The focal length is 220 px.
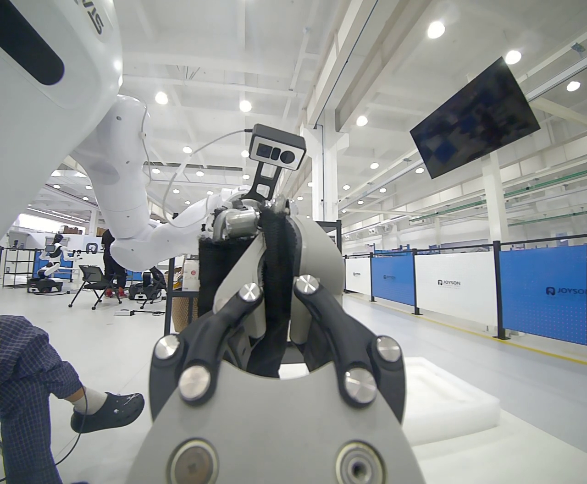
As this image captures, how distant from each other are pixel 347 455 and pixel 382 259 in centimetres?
481.7

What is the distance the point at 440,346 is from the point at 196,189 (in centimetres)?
613.4

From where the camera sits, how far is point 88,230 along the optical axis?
5229 millimetres

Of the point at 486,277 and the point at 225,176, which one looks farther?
the point at 225,176

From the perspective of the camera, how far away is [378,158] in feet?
17.373

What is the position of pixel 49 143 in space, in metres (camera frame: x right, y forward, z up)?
(-0.215, 0.189, 0.085)

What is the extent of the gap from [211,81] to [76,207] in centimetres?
432.3

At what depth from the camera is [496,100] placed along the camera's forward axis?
2.231 metres

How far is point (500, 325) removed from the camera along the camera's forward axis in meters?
2.338

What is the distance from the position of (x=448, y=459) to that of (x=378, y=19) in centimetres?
432.3

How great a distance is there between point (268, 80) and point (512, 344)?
518.7 cm

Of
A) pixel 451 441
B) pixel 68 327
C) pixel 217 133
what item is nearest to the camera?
pixel 451 441

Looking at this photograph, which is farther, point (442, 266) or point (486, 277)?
point (442, 266)

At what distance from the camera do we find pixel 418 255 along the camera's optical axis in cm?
357.3

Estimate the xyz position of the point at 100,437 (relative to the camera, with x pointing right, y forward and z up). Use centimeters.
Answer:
(-75.9, 83.7, -84.4)

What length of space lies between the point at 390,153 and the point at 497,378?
4.767m

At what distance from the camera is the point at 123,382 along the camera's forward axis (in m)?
1.395

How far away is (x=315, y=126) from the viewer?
14.255ft

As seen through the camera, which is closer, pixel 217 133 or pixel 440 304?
pixel 440 304

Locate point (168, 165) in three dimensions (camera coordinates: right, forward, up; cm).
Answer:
(-315.7, 600.1, 191.7)

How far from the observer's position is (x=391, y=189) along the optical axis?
5.732 metres

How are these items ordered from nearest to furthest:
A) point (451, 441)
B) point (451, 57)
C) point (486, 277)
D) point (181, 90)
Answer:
point (451, 441)
point (486, 277)
point (451, 57)
point (181, 90)

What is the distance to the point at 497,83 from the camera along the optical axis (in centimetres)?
215.5
